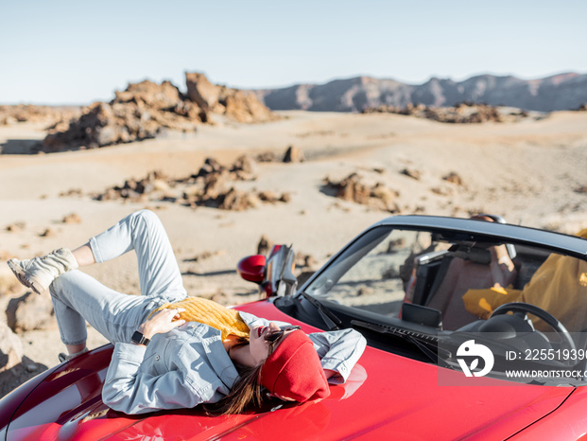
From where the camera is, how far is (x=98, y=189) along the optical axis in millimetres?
16715

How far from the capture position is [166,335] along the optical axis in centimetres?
202

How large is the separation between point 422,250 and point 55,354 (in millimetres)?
3289

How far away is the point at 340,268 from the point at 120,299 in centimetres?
131

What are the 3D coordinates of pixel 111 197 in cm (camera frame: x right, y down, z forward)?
(-550, -70, 1356)

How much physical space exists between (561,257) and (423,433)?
131cm

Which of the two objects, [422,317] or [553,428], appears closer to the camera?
[553,428]

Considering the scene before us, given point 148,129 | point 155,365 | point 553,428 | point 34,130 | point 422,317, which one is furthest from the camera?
point 34,130

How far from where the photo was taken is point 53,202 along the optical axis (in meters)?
13.1

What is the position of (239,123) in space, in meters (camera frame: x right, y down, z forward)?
(-5.00, -9.00, 41.91)

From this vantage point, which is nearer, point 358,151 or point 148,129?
point 358,151

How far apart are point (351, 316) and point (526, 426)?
987 millimetres

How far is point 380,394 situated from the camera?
68.0 inches

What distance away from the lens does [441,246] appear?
3.13 m

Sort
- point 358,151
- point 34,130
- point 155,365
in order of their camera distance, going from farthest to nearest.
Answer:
point 34,130 > point 358,151 > point 155,365

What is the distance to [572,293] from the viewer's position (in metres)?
2.21

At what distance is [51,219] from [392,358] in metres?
10.7

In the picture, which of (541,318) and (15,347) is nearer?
(541,318)

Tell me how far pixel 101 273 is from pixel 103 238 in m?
4.52

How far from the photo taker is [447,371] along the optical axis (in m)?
1.87

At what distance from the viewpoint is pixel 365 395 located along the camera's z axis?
5.65ft

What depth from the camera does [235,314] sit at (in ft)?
7.38

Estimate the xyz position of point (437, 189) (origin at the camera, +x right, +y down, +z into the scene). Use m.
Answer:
(5.00, -1.07, 15.78)
